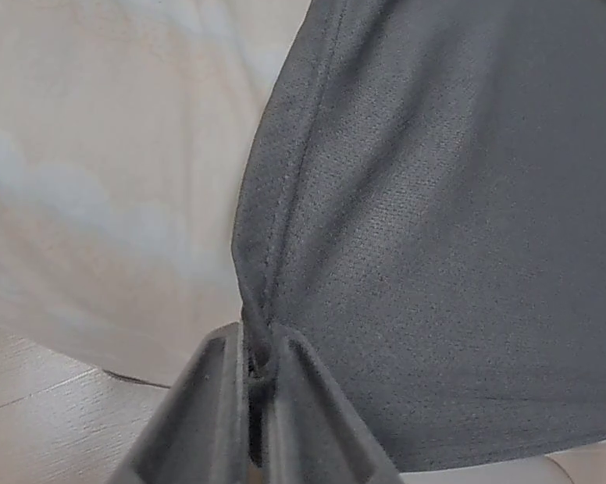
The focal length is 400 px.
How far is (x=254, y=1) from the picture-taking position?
0.137 meters

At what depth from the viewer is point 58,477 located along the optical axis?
1.312 ft

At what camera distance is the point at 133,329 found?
0.487 ft

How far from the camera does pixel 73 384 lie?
1.409ft

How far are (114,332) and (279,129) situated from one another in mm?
105

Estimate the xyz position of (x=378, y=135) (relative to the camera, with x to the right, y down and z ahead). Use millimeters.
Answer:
(26, -35, 133)

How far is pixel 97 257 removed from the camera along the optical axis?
0.114 metres

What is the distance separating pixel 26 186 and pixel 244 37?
89 mm

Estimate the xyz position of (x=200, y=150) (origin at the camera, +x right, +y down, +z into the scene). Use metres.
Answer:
(-0.030, -0.026, 0.114)

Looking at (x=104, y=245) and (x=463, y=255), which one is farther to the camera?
(x=463, y=255)

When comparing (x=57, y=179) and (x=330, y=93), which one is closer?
(x=57, y=179)

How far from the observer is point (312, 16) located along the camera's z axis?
0.460 feet

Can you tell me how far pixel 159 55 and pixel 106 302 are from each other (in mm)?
86

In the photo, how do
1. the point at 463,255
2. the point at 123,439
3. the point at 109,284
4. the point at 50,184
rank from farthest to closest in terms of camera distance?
the point at 123,439 → the point at 463,255 → the point at 109,284 → the point at 50,184

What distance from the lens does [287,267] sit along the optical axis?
113mm

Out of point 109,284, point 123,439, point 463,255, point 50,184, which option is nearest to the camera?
point 50,184

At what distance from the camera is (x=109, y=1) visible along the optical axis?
0.109 m

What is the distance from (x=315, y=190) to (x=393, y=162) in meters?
0.032

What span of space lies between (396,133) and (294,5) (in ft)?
0.226

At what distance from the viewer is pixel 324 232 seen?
12.0 cm

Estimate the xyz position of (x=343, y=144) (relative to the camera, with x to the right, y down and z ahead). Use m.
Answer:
(0.013, -0.030, 0.126)

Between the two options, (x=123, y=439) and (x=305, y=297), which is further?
(x=123, y=439)
